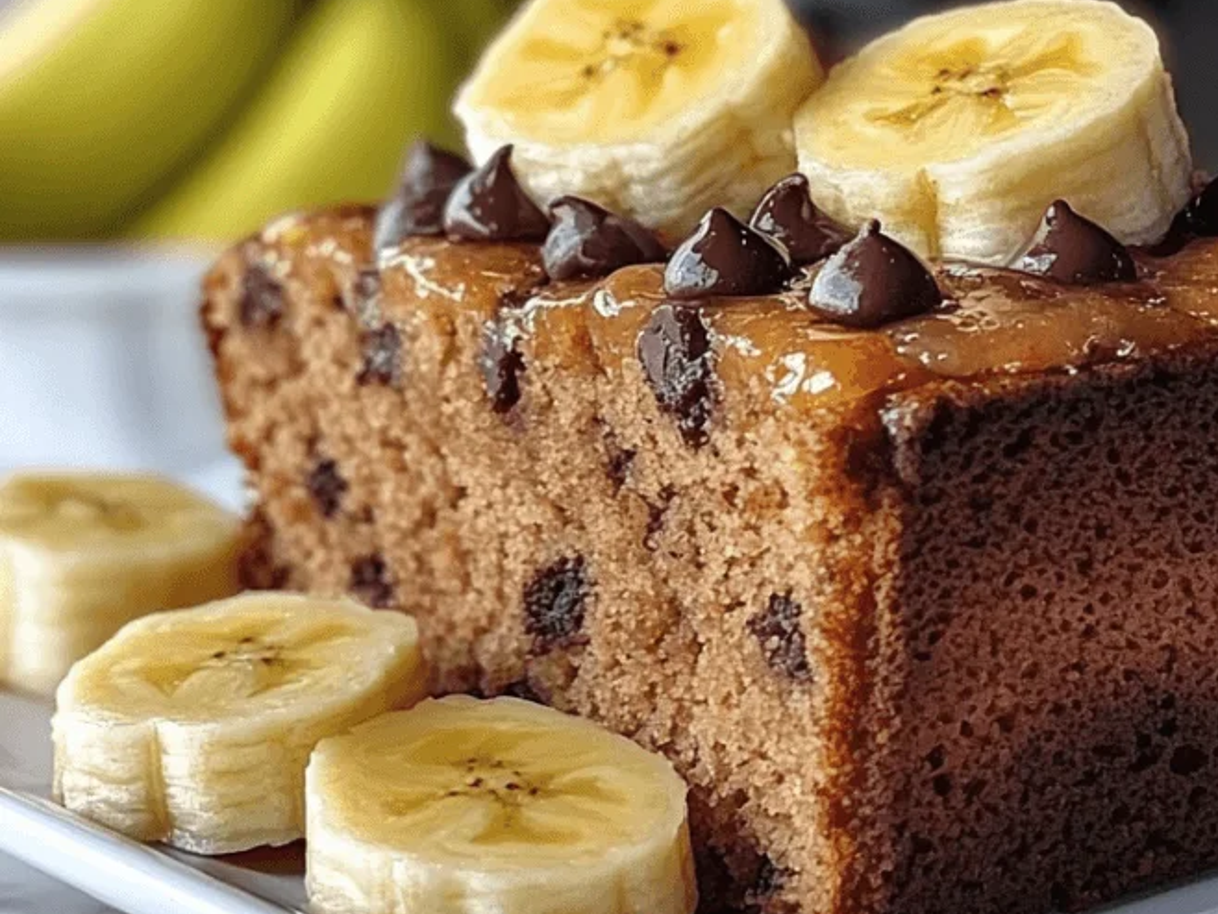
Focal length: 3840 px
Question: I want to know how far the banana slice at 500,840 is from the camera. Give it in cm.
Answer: 31.2 cm

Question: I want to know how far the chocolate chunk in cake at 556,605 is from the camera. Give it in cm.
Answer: 35.0 cm

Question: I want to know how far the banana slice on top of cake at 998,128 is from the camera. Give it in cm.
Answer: 33.8 cm

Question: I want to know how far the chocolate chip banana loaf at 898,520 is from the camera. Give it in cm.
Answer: 31.3 cm

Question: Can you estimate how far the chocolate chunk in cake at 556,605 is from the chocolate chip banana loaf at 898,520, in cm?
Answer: 4.9 cm

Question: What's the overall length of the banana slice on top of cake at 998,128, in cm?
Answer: 3.4 cm

